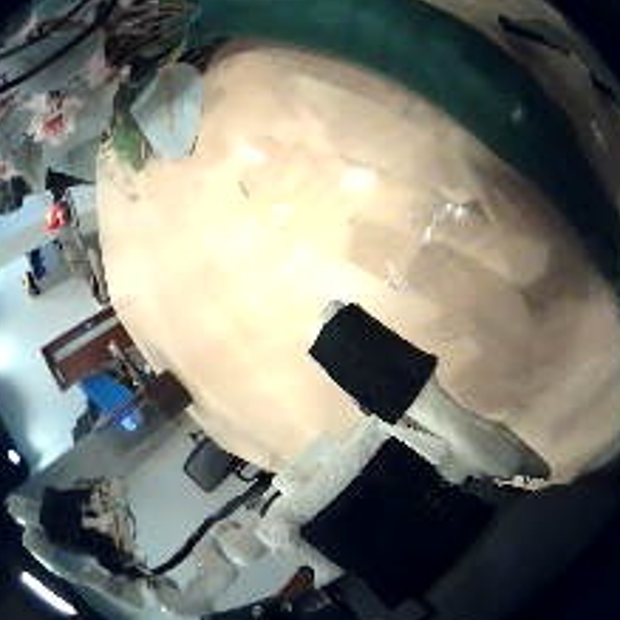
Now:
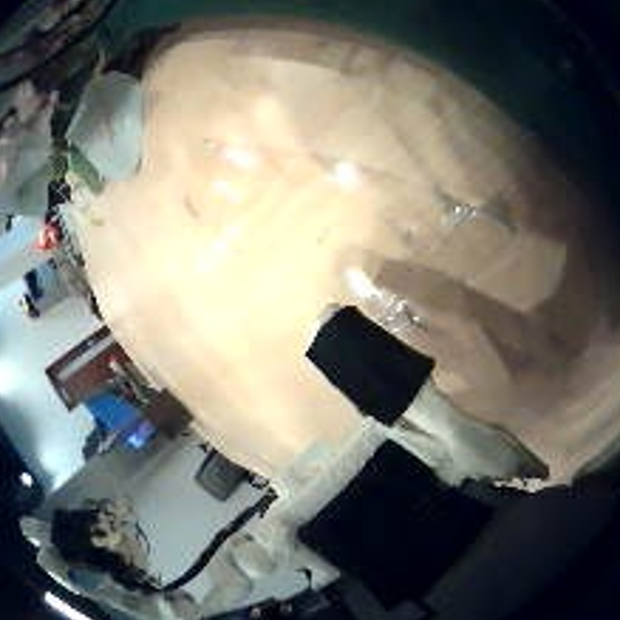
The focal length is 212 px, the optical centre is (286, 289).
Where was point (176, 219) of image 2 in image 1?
[219, 200]
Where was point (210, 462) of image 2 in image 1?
[201, 451]
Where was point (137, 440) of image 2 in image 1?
[130, 423]
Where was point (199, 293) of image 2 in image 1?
[229, 267]
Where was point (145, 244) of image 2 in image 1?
[180, 222]
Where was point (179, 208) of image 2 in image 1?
[224, 190]
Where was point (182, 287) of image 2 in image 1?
[212, 262]
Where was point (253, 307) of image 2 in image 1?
[280, 279]
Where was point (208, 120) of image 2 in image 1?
[262, 121]
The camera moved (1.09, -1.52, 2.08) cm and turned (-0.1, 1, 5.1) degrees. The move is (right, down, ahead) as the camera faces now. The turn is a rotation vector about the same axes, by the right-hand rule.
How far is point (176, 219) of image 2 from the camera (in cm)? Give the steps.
Same point in image 1: (219, 200)
Lens distortion: too large to triangulate
Depth by eye ≈ 11.1 cm
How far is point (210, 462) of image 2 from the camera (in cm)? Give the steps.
Same point in image 1: (201, 451)
Lens distortion: too large to triangulate
Depth by eye ≈ 182.2 cm
